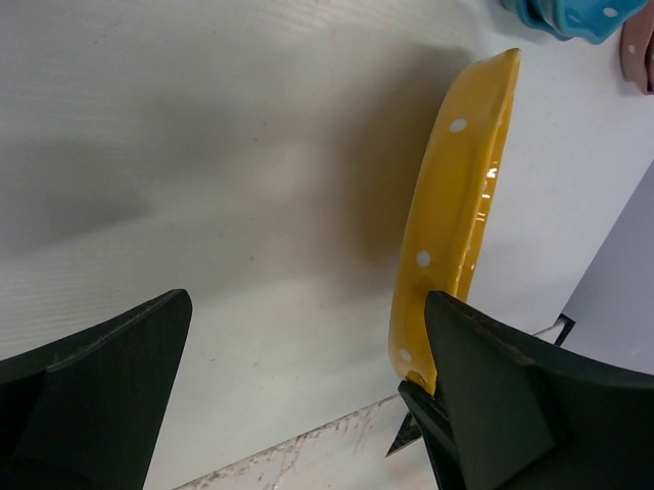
Question: Is the spot at pixel column 554, row 237 more in the foreground than the spot at pixel column 447, row 442?
Answer: No.

Question: How far away from the viewer does the spot at pixel column 346, row 223 sit in centimetres? Leave out the unit.
Answer: 25.2

Question: Give me the direct distance from the spot at pixel column 79, row 173 to the orange-yellow plate seen at column 450, row 204. (Unit: centimetres) Leave out the unit.
Answer: 14.5

